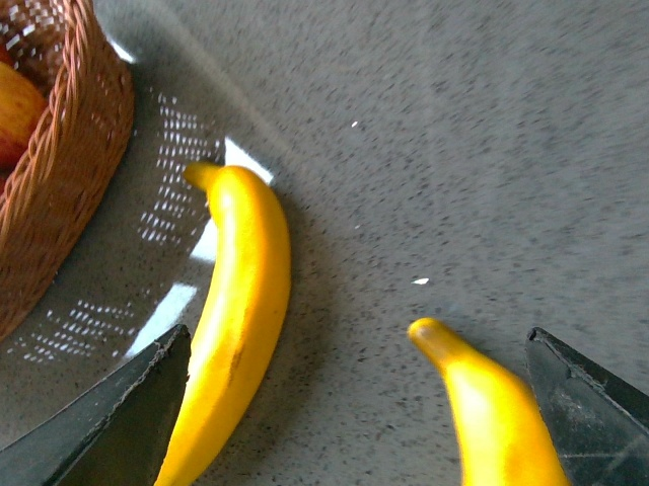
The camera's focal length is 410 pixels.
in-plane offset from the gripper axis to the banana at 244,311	left: 1.8 in, then down: 2.0 in
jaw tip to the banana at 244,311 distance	4.0 in
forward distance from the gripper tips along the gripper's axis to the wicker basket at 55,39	10.3 in
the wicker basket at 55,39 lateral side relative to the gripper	left
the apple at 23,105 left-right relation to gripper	left
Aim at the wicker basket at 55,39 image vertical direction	up
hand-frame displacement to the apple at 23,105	left: 7.5 in, then up: 0.9 in, then forward: 6.9 in
